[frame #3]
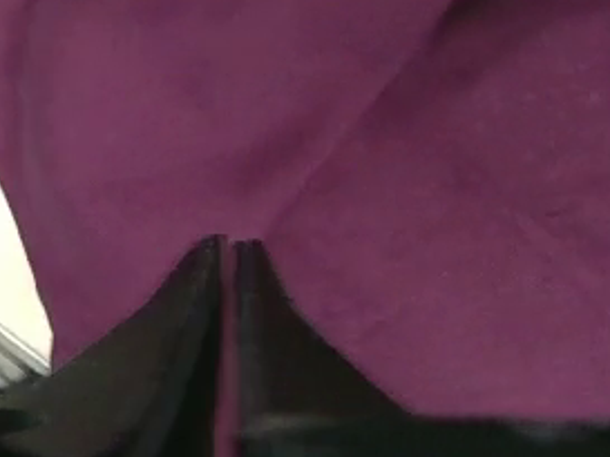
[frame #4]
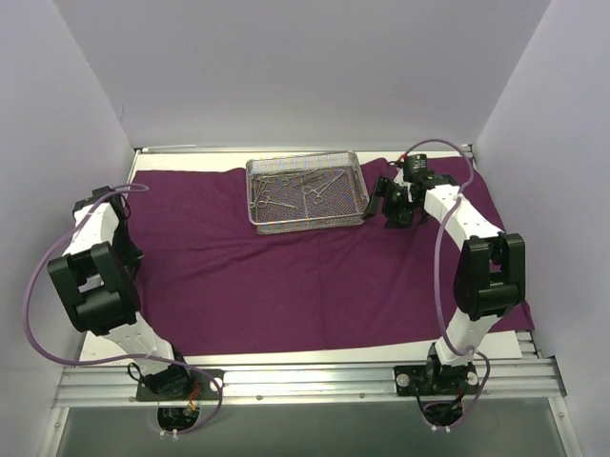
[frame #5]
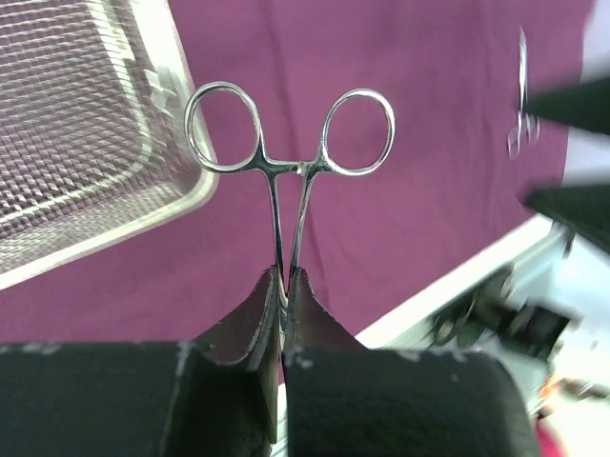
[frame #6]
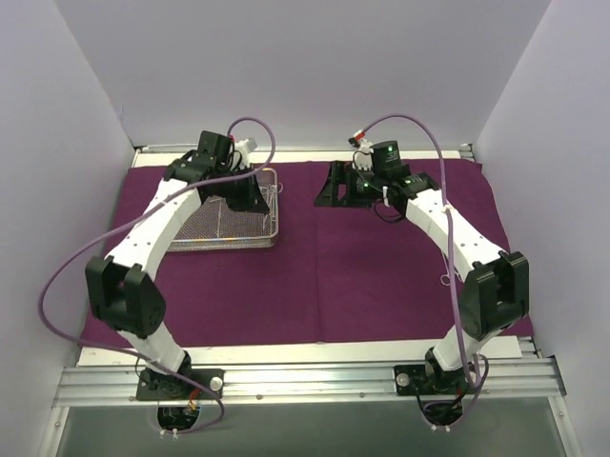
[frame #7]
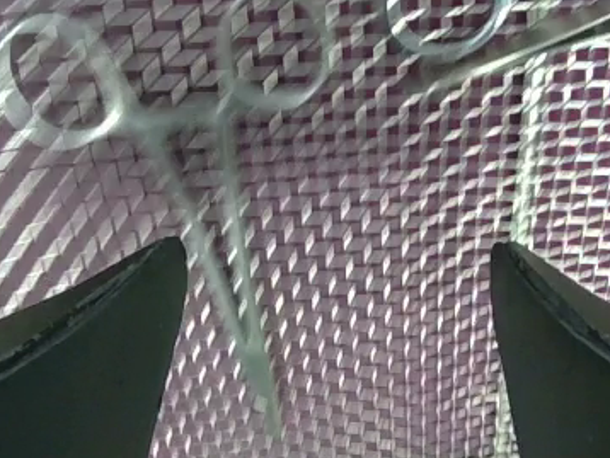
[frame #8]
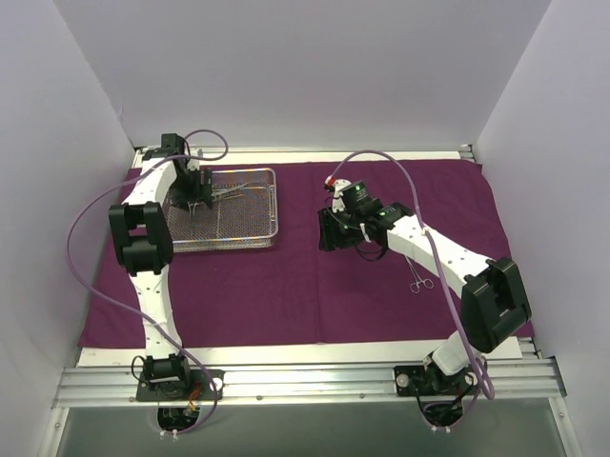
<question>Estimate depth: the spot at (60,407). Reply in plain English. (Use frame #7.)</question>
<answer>The range from the camera to the spot at (60,407) is 3.6 inches.</answer>
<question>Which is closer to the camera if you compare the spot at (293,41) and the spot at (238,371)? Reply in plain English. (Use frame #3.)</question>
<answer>In the comparison between the spot at (293,41) and the spot at (238,371), the closer to the camera is the spot at (238,371).</answer>
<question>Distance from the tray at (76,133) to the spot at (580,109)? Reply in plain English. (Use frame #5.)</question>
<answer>The vector from the spot at (580,109) to the tray at (76,133) has a length of 12.5 inches.</answer>
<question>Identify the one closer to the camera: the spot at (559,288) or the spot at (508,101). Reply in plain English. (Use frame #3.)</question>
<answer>Weighing the spot at (559,288) against the spot at (508,101) for camera distance, the nearer is the spot at (508,101).</answer>
